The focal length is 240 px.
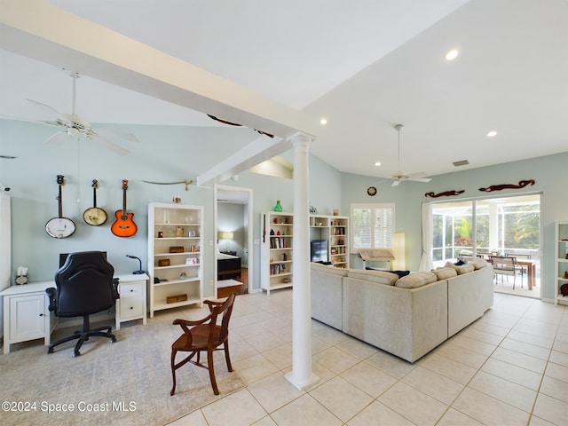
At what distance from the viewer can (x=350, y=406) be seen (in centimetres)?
196

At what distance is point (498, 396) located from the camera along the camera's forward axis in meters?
2.06

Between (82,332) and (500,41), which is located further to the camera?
(82,332)

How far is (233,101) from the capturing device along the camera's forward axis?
167 centimetres

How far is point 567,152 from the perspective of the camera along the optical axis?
15.0ft

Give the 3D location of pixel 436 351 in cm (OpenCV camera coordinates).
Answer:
(179, 162, 284)

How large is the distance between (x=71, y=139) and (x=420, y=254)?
7.86 metres

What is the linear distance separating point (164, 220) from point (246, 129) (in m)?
2.54

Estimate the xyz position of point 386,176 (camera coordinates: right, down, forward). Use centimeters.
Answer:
(292, -105, 688)

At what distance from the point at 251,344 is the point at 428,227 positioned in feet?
18.5

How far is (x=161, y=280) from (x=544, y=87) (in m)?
6.05

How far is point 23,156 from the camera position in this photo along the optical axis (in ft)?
10.8

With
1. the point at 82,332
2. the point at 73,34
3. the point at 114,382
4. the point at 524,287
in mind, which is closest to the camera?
the point at 73,34

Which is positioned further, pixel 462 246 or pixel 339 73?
pixel 462 246

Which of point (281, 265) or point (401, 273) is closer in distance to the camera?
point (401, 273)

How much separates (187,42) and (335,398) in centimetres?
351

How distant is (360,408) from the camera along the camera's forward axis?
1.93m

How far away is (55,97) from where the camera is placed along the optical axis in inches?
111

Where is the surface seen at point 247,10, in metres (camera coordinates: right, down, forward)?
(-0.31, -1.68, 2.00)

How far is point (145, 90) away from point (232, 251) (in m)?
7.55

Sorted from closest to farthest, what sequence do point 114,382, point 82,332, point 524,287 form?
point 114,382, point 82,332, point 524,287

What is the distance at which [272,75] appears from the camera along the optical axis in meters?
3.01

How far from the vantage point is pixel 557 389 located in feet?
7.08
